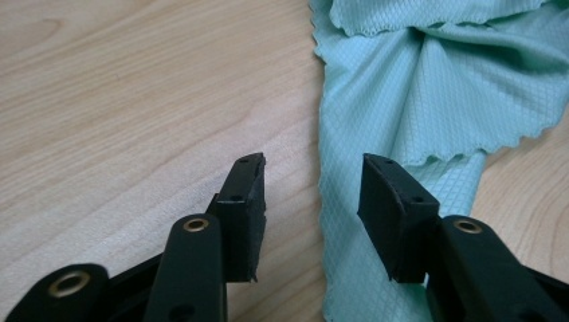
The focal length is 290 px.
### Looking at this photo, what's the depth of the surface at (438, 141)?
11.0 centimetres

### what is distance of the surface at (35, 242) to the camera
9.6 centimetres

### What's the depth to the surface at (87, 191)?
10.6 centimetres

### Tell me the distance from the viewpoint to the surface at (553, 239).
12.0 centimetres

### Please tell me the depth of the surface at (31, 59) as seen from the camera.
12.9 centimetres

